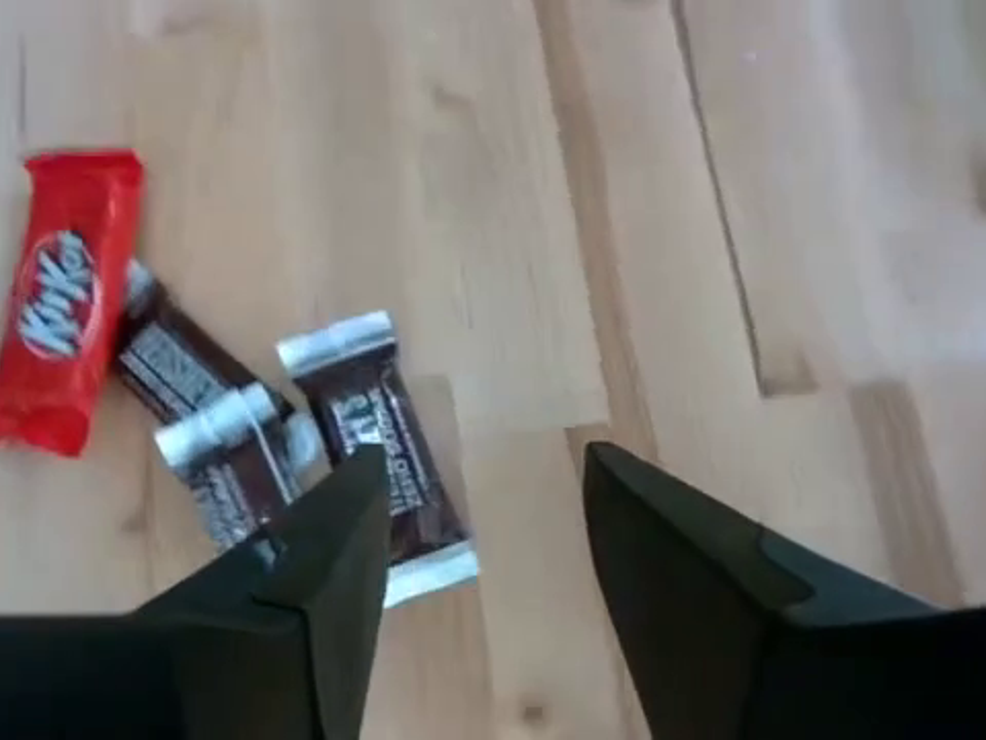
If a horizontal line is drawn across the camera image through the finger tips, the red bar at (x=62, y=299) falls above it.
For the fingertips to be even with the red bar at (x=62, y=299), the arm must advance 0.080 m.
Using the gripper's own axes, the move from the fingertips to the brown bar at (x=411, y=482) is 0.018 m left, 0.037 m down and 0.062 m forward.
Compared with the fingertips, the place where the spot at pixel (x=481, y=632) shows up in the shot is lower.
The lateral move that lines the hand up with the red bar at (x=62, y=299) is 0.113 m left.
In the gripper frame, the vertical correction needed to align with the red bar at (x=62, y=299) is 0.009 m up.
